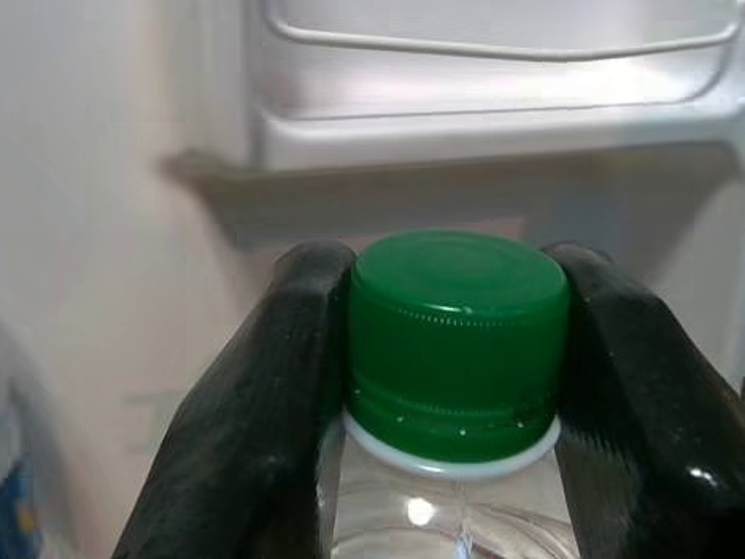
Relative to where the fridge at column 259, row 102 is, is the green cap at column 458, row 313 closer to the lens or farther from it?
A) closer
B) farther
=> A
Destination is the fridge at column 259, row 102. Moving the bottle there: closer to the camera or farther from the camera?
A) farther
B) closer
=> A
Would a 1 centimetre gap between the fingers be wide enough for the green cap at column 458, row 313?
A) Yes
B) No
=> B
If the green cap at column 458, row 313 stays put, which way does the fridge at column 259, row 102 go to reach it, right or left?
A) right
B) left
=> A
Left or right: which way does the bottle travel to reach the fridge at column 259, row 102 in this shot?
A) left
B) right
=> A
Which way, up or down in the image, would the fridge at column 259, row 102 have to slide to end up at the bottle?
A) up
B) down
=> B
